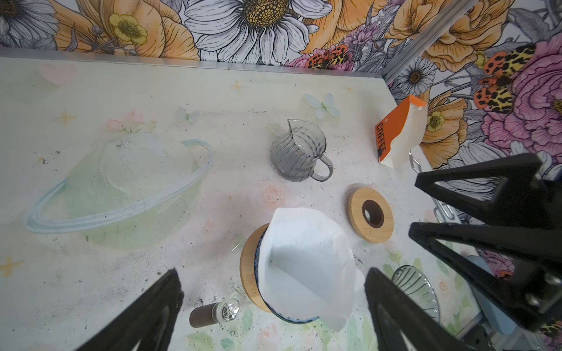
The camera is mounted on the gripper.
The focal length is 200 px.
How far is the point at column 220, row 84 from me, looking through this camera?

481 mm

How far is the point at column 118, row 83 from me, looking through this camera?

396 mm

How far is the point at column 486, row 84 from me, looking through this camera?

560 mm

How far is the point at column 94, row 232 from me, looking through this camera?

297 mm

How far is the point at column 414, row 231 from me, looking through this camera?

156 mm

